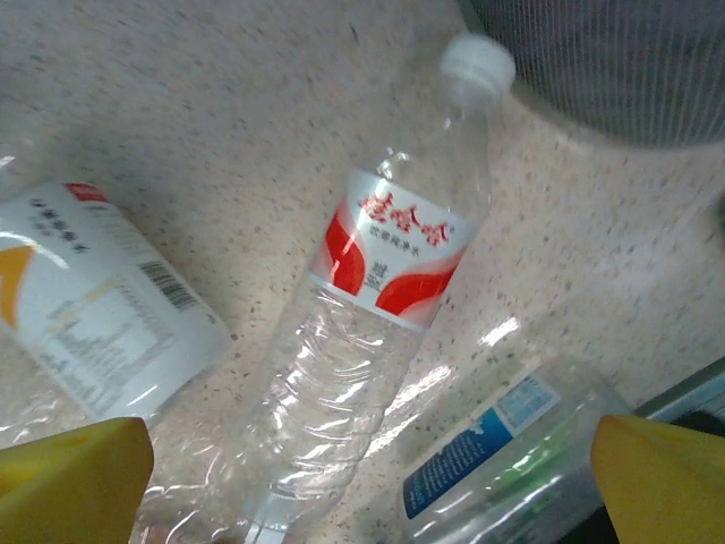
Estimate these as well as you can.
What is the depth separation between pixel (x=309, y=283) and pixel (x=218, y=500), the farther of the two?
69 mm.
How far is the blue-label bottle at pixel (x=510, y=455) from me, looking through this camera?
195 mm.
For this image, is the camera closer to pixel (x=697, y=400) or not, when compared with pixel (x=644, y=515)? Reply YES or NO.
NO.
Assess if pixel (x=404, y=498) is at a larger distance from the camera than pixel (x=611, y=482). Reply YES or NO.
YES.
Could you estimate how far pixel (x=466, y=467) is from the camera?
202 mm.
how far away is pixel (x=611, y=482) from the blue-label bottle at pixel (x=510, y=455)
115 mm.
